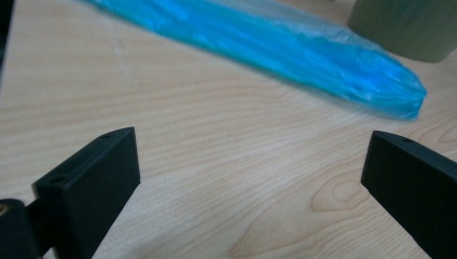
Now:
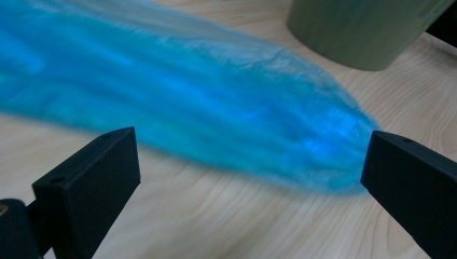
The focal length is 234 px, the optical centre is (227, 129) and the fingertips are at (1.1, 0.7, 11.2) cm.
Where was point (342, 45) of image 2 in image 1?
[394, 38]
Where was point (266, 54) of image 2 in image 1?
[331, 32]
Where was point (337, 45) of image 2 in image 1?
[391, 38]
